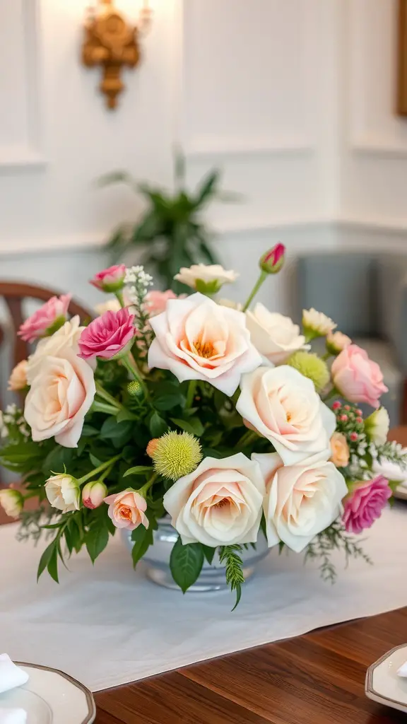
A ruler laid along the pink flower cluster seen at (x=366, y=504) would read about 0.06 meters.
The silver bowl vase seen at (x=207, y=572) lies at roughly 1.50 meters from the camera.
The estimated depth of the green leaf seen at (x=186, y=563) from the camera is 1.42 meters.
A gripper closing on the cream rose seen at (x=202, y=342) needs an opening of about 0.10 meters.
